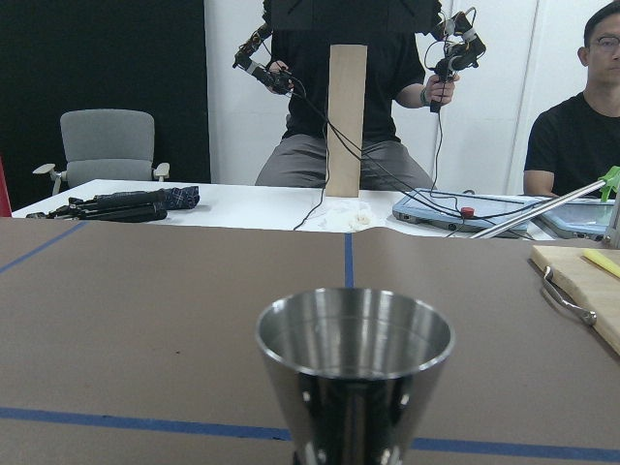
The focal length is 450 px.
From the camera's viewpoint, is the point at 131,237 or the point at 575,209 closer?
the point at 131,237

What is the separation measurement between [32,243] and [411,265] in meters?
0.50

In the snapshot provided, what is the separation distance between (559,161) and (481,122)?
0.96 metres

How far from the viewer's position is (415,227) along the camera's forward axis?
102.5 cm

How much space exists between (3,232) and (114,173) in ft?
5.69

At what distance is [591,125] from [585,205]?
55.0cm

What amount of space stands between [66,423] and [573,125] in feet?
5.51

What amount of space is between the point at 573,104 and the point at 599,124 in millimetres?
110

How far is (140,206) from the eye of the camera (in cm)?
100.4

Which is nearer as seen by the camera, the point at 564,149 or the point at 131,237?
the point at 131,237

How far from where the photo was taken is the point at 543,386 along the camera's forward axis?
0.35m

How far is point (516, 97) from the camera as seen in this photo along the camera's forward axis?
7.789 feet

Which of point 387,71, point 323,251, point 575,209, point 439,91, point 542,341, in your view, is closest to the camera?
point 542,341

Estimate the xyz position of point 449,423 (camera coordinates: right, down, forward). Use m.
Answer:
(0.094, 0.129, 0.307)

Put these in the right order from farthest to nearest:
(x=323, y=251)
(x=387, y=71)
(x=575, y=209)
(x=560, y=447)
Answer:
(x=387, y=71) → (x=575, y=209) → (x=323, y=251) → (x=560, y=447)

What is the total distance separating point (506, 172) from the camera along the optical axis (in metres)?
2.51

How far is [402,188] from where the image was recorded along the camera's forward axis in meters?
1.45

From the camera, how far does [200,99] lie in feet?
7.60

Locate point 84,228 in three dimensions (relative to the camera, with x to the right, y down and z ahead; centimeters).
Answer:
(-33.6, -1.0, 67.1)

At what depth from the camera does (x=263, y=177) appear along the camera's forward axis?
1.44m

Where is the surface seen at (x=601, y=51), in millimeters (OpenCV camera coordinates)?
(931, -588, 1435)

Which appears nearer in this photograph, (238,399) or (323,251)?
(238,399)

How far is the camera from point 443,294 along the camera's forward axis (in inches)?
19.20
